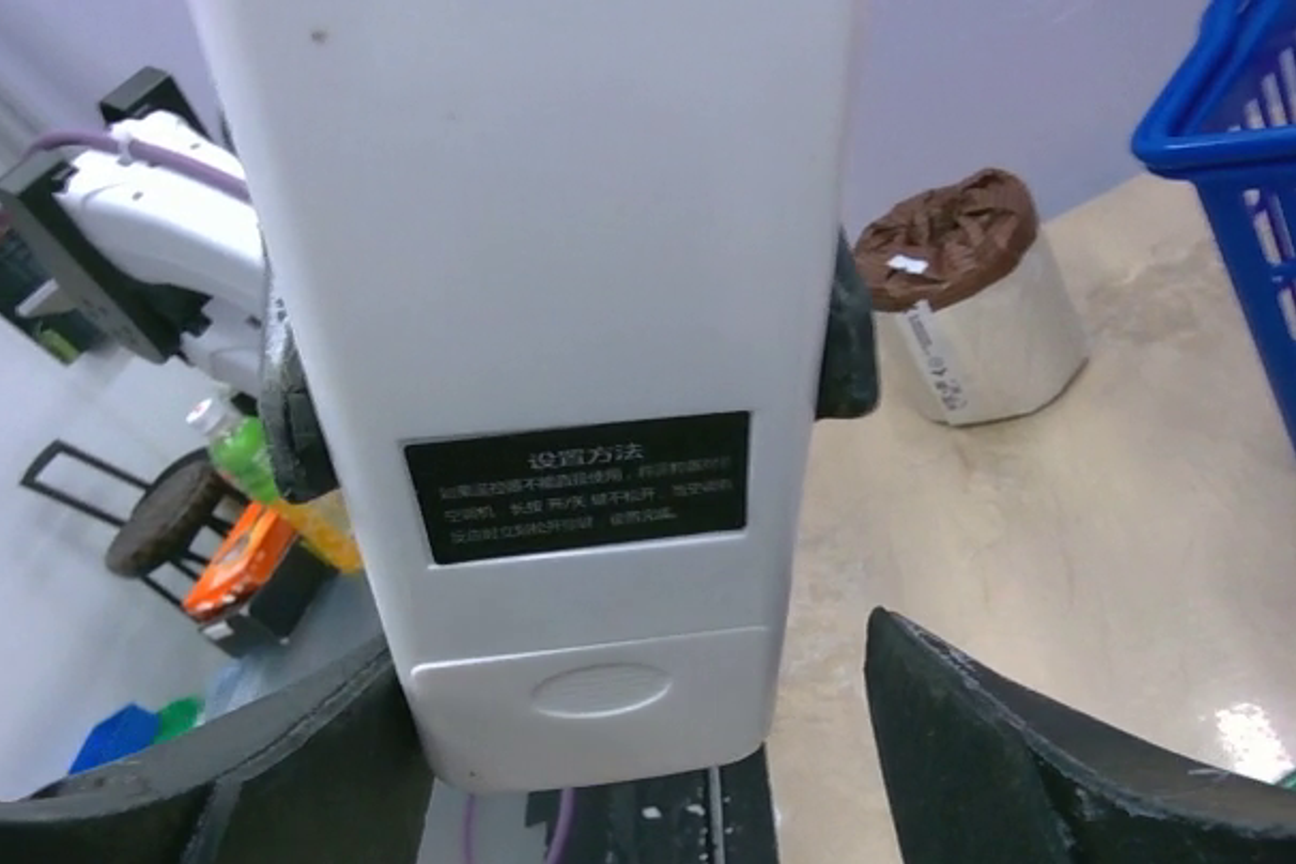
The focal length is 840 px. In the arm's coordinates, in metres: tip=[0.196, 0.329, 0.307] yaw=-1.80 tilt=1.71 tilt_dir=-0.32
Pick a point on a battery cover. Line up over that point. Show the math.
Battery cover: at (593, 689)
Where the gripper would land: below the image
Gap right in the image ≈ 0.003 m
Gap up in the image ≈ -0.029 m (measured in the arm's xy plane; from this camera angle, the point appears above the landing spot)
Image right, in the arm's axes = (cos(yaw), sin(yaw)) = (cos(-1.80), sin(-1.80)) = (-0.227, -0.974)
Image up, in the arm's axes = (-sin(yaw), cos(yaw)) = (0.974, -0.227)
Move = gap right · image right + gap up · image up = 0.003 · (-0.227, -0.974) + (-0.029) · (0.974, -0.227) = (-0.029, 0.004) m
Goal = tip + move = (0.196, 0.329) + (-0.029, 0.004) = (0.167, 0.333) m
Distance to move = √((-0.029)² + 0.004²) = 0.029 m
Lined up before moving (within 0.02 m)? 0.029 ≥ 0.02, so no
